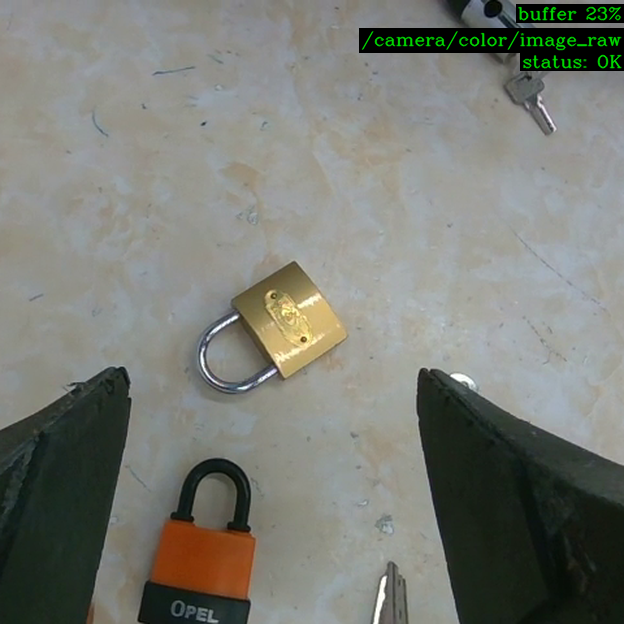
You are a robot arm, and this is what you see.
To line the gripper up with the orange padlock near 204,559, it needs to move 1.2 inches left.
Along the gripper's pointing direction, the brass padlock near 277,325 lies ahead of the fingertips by 3.6 inches.
